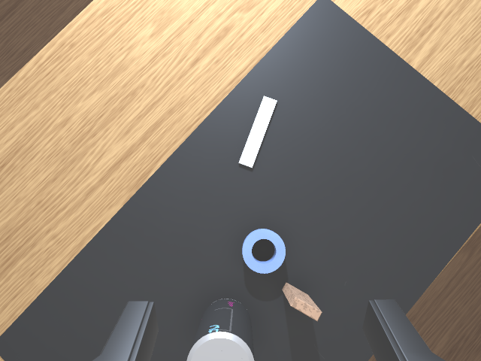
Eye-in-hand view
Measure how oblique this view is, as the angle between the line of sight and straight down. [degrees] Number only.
6
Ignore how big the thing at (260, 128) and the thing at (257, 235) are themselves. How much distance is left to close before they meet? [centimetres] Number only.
8.6
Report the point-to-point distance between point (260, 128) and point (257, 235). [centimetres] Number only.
14.8
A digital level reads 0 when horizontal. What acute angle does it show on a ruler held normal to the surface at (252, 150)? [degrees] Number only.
90
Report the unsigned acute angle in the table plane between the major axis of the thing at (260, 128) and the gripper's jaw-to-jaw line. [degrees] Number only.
69
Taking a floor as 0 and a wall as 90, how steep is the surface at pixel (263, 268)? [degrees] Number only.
1
